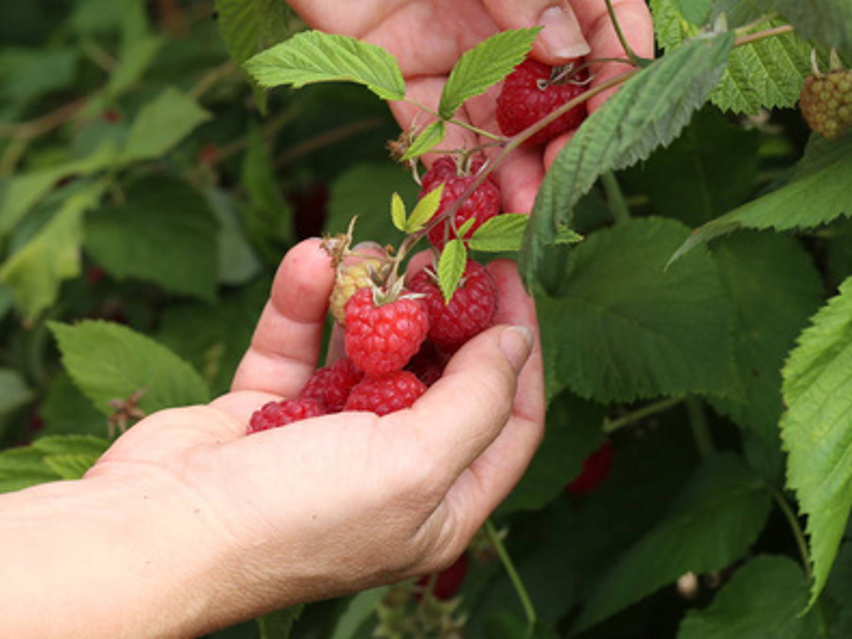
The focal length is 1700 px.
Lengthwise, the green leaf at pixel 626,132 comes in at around 75 mm.
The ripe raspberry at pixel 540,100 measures 25 mm across.
